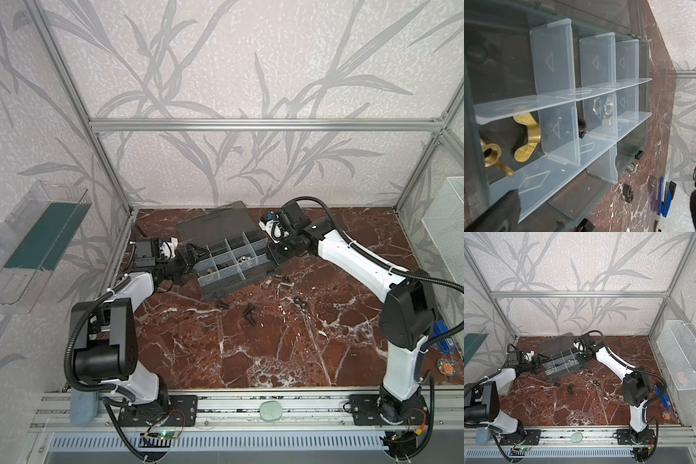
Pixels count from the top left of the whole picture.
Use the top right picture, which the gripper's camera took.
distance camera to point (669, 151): 80.4 centimetres.
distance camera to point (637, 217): 50.3 centimetres.
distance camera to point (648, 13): 41.0 centimetres.
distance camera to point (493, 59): 15.4 centimetres.
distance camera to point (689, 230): 72.1 centimetres.
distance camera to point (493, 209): 8.8 centimetres.
